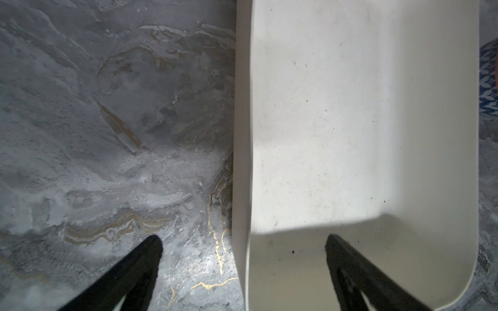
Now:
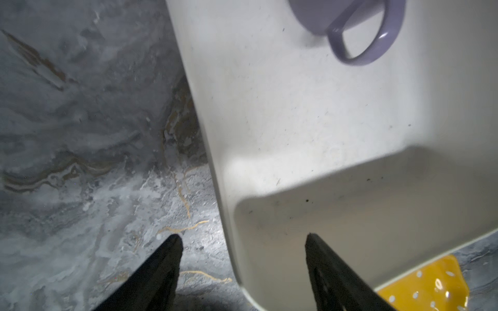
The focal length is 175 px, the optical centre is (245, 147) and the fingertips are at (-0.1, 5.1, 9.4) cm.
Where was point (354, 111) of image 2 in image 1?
[346, 178]
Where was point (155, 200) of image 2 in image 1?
[195, 257]
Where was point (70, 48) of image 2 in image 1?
[149, 121]
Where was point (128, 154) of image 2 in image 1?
[179, 213]
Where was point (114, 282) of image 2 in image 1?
out of view
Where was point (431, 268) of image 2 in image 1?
out of view
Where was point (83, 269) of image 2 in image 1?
out of view
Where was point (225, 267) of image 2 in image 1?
out of view
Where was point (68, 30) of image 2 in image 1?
[150, 107]
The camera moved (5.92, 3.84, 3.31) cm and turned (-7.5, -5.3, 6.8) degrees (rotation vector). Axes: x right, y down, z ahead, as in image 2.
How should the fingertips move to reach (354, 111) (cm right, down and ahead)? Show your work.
Match in image 1: (346, 178)
Lens distortion: small, but non-square pixels can throw off triangulation
Depth ≈ 18.4 cm
Right of the camera ≈ 11.5 cm
Down from the camera ≈ -3.5 cm
From the fingertips = (right, down, depth) − fingertips = (11.5, -3.5, 18.4) − (-0.1, 5.1, 9.4) = (11.6, -8.6, 9.0) cm
Is that point where the fingertips would close? no
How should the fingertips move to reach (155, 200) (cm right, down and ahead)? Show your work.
Match in image 1: (195, 257)
Lens distortion: small
Without the rotation = (195, 257) rotated by (7.5, 5.3, -6.8) degrees = (226, 229)
Disparity in x = 226 − 155 = 71 px
Pixels from centre = 226 − 245 = -19 px
Depth = (focal length × move right − pixels from centre × move ahead) ÷ disparity = (175 × 5.92 − (-19) × 3.31) ÷ 71 = (1036 − (-62.89)) ÷ 71 = 1098.89 ÷ 71 = 15.5 cm
Right of the camera ≈ -8.0 cm
Down from the camera ≈ 4.5 cm
From the fingertips = (right, down, depth) − fingertips = (-8.0, 4.5, 15.5) − (-0.1, 5.1, 9.4) = (-7.9, -0.6, 6.1) cm
Is that point where the fingertips would close? no
